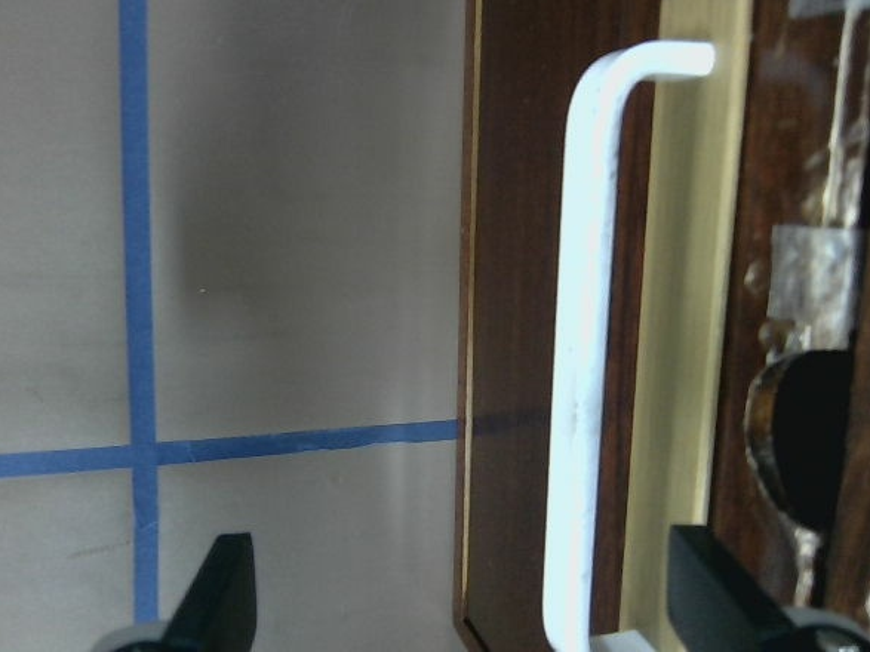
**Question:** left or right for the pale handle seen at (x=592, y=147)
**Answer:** right

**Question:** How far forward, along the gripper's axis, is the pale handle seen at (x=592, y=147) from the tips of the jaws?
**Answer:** approximately 9 millimeters

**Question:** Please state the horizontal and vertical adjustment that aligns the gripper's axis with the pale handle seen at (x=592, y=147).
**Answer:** right by 31 millimeters, up by 92 millimeters

